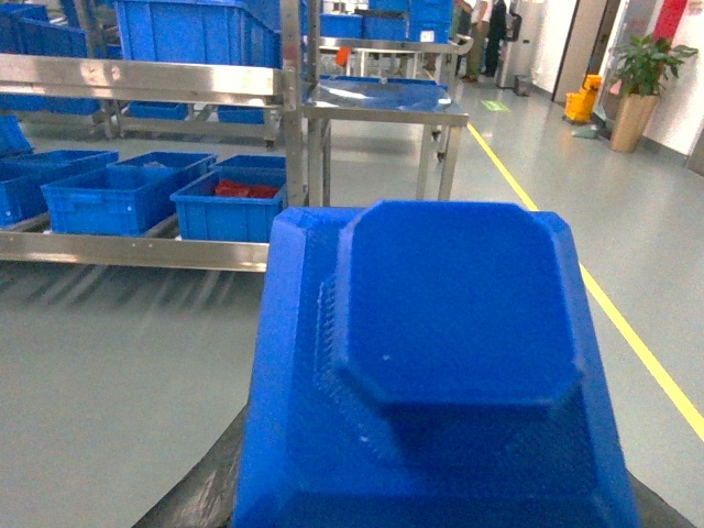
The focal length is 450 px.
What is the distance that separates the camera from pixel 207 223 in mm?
1483

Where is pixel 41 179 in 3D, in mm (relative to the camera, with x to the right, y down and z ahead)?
(-1180, -350, 1629)

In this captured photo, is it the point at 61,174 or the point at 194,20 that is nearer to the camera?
the point at 194,20

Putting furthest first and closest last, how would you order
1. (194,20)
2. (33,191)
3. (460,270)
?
1. (33,191)
2. (194,20)
3. (460,270)

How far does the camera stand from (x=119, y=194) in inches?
57.28

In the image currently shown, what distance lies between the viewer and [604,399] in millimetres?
69

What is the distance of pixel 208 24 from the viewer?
116.1 centimetres

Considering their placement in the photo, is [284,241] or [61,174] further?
[61,174]

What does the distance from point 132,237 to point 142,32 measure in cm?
64.3

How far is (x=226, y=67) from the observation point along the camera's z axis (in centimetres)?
119.3

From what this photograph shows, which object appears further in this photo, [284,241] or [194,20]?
[194,20]

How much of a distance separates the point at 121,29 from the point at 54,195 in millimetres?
624

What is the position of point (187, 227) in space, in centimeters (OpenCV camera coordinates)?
(-58.4, -16.0, 148.7)

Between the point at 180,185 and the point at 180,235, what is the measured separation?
0.43 m

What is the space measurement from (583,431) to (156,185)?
5.827ft

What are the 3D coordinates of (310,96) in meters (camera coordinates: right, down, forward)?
(-0.184, -0.638, 1.586)

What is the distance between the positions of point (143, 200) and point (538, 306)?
1.69 m

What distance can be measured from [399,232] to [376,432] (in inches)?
1.14

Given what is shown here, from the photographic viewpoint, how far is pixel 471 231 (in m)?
0.07

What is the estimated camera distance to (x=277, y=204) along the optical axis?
1487mm

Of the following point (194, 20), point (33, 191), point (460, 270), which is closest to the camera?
point (460, 270)

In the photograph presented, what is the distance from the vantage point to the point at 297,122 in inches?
54.69

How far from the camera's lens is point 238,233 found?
59.05 inches
